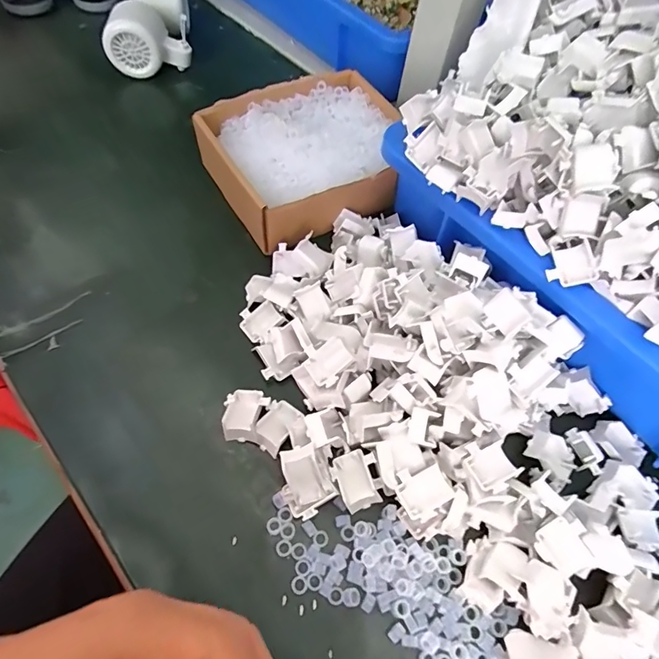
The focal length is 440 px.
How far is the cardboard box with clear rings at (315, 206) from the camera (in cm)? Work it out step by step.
Opposite edges: (212, 179), (396, 110)
Physical size ≈ 17.4 cm
Size in pixels = √((396 − 212)² + (179 − 110)²) = 197 px
Distance = focal length × physical size ÷ size in pixels = 440 × 17.4 ÷ 197 = 38.9 cm
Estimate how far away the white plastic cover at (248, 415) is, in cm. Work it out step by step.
Opposite edges: (243, 389), (243, 442)
Physical size ≈ 3.4 cm
Size in pixels = 442 − 389 = 53 px
Distance = focal length × physical size ÷ size in pixels = 440 × 3.4 ÷ 53 = 28.2 cm
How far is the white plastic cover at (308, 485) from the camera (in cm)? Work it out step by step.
Opposite edges: (284, 450), (307, 518)
Physical size ≈ 4.3 cm
Size in pixels = √((307 − 284)² + (518 − 450)²) = 72 px
Distance = focal length × physical size ÷ size in pixels = 440 × 4.3 ÷ 72 = 26.3 cm
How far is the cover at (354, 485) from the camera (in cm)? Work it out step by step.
Opposite edges: (345, 454), (366, 508)
Physical size ≈ 3.6 cm
Size in pixels = √((366 − 345)² + (508 − 454)²) = 58 px
Distance = focal length × physical size ÷ size in pixels = 440 × 3.6 ÷ 58 = 27.3 cm
